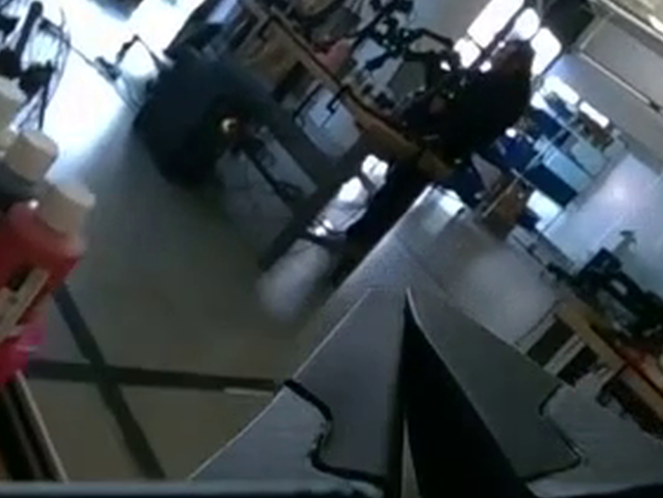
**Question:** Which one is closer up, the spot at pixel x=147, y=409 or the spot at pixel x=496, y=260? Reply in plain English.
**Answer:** The spot at pixel x=147, y=409 is closest.

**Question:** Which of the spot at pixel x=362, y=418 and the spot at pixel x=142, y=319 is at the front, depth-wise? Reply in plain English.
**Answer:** It looks like the spot at pixel x=362, y=418 is nearer.

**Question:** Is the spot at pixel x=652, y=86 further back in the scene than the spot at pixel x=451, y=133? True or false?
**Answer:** true

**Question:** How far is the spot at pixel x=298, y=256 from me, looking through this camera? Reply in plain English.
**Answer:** 12.6 feet.

